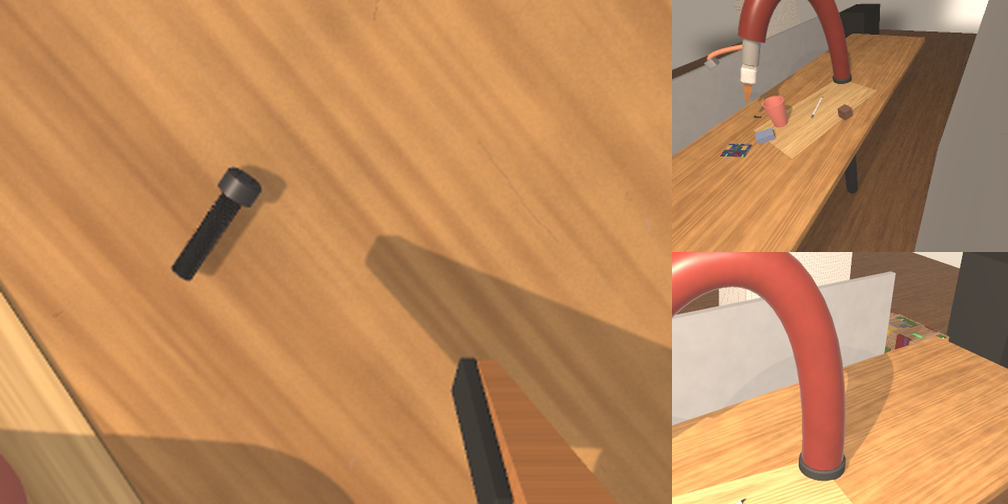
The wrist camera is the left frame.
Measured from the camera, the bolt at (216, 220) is 21 cm away.
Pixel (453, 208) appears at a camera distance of 22 cm.
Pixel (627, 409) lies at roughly 23 cm from the camera.
